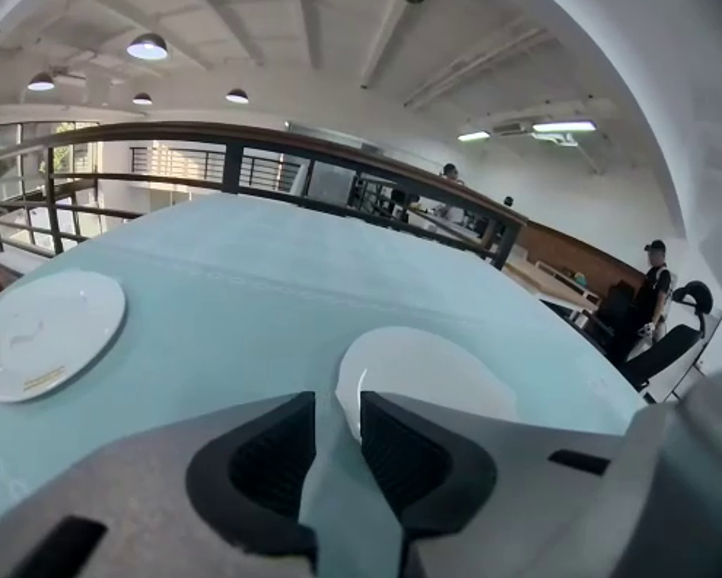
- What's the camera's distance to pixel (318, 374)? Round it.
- ~16 centimeters
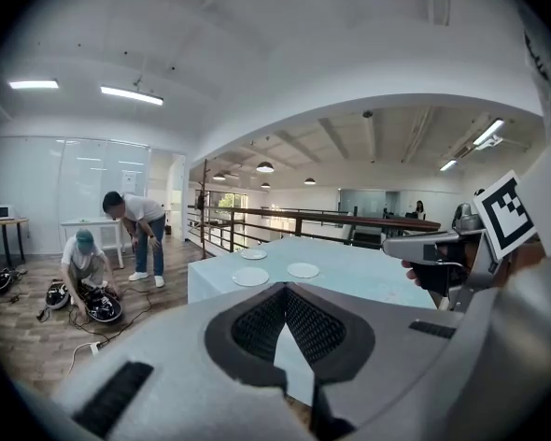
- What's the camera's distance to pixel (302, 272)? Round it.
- ~61 centimeters
